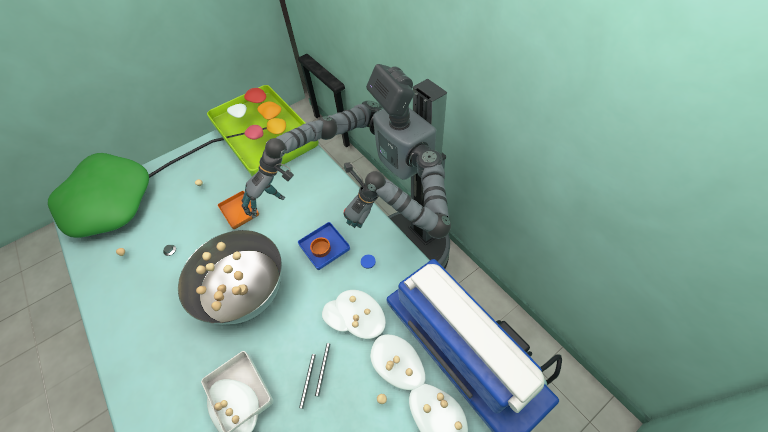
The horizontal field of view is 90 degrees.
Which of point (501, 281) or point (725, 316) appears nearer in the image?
point (725, 316)

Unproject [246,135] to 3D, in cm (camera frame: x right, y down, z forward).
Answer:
(-66.2, -38.8, 186.5)

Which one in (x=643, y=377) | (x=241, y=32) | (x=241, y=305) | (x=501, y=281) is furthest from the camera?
(x=241, y=32)

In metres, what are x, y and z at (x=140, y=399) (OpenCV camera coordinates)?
(-0.812, 0.612, 1.291)

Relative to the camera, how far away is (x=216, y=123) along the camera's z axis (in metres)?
2.075

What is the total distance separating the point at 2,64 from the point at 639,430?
363.4 centimetres

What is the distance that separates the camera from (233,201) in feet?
5.774

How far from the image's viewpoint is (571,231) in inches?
60.27

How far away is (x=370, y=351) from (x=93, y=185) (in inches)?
55.18

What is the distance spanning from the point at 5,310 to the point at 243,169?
72.65 inches

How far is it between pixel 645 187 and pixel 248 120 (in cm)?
181.6

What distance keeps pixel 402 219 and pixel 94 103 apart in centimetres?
203.9

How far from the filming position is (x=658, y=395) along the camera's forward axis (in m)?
1.628

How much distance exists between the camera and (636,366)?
1645 millimetres

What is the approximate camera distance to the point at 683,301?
127.4 centimetres

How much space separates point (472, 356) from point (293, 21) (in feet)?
8.254

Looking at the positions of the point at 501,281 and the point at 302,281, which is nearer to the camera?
the point at 302,281

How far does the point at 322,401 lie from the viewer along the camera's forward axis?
125.5 centimetres

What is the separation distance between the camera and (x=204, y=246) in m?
1.497

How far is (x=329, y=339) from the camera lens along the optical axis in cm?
137.1

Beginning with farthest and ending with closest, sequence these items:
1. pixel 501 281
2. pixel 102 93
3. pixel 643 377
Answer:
pixel 102 93 > pixel 501 281 > pixel 643 377

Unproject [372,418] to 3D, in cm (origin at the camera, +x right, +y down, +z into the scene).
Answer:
(-3.6, 63.7, 121.8)

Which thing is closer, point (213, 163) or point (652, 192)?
point (652, 192)
